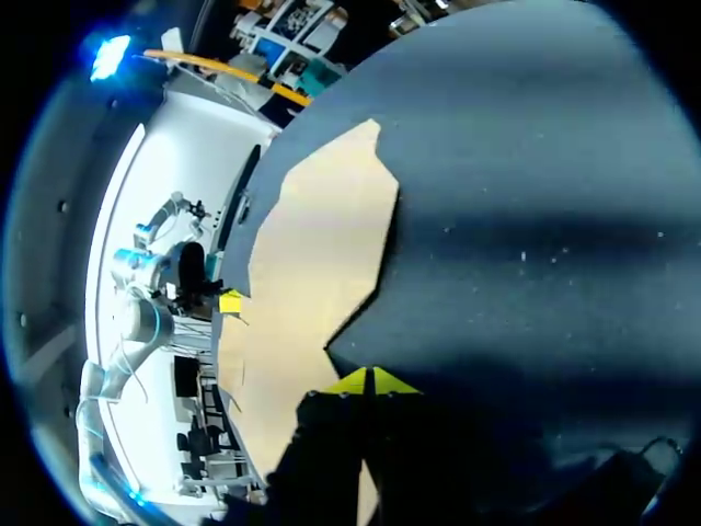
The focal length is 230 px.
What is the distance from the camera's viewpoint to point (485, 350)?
74 millimetres

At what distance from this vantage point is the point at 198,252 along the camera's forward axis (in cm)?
31.3

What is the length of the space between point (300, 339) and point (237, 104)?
3.67m

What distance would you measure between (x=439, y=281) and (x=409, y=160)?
7.9 cm

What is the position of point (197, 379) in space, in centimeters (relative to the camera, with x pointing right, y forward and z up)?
(-129.3, 128.6, -75.3)

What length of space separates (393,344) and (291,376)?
4.15 inches

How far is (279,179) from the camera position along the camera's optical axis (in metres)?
0.33

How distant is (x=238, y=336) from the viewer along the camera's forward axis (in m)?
0.30

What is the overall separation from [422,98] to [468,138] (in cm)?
7.0

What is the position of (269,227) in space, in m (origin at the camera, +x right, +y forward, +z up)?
(-0.130, 0.285, 0.073)

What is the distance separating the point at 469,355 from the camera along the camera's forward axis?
3.06 inches

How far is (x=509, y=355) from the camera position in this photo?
6.6cm

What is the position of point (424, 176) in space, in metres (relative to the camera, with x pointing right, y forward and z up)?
(0.031, 0.112, 0.056)

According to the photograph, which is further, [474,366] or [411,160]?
[411,160]

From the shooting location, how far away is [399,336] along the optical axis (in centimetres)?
10.4

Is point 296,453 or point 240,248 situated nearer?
point 296,453

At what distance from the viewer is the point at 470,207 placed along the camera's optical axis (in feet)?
0.29

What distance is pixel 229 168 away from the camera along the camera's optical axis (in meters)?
2.56

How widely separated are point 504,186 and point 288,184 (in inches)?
10.60

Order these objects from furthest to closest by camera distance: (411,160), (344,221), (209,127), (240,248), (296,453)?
(209,127) → (240,248) → (344,221) → (411,160) → (296,453)

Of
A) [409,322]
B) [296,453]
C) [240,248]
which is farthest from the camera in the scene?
[240,248]

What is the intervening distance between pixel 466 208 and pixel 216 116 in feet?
12.87

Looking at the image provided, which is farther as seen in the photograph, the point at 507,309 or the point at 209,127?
the point at 209,127
